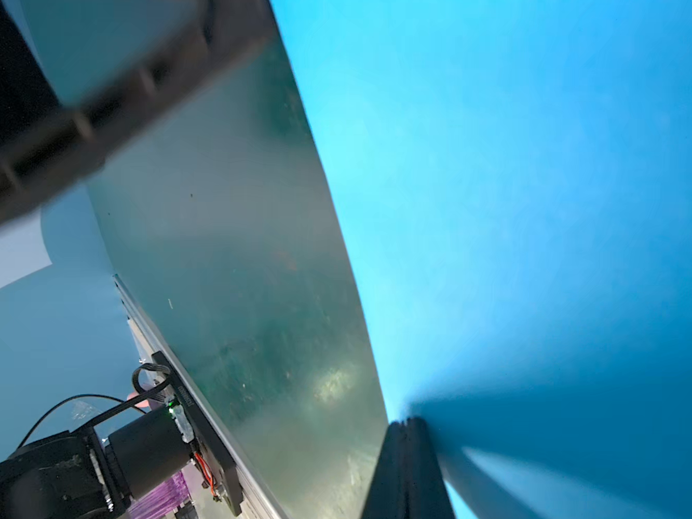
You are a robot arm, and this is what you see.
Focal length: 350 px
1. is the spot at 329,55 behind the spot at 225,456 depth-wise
no
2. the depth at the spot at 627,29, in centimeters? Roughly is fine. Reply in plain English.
The distance between the lens and the spot at 627,29 is 3cm.
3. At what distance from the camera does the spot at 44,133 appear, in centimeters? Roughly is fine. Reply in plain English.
The spot at 44,133 is at a depth of 8cm.
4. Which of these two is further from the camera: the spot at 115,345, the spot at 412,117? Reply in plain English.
Between the spot at 412,117 and the spot at 115,345, the one that lies farther from the camera is the spot at 115,345.
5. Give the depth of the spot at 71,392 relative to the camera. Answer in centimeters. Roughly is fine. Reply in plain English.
The z-distance from the camera to the spot at 71,392 is 63cm.
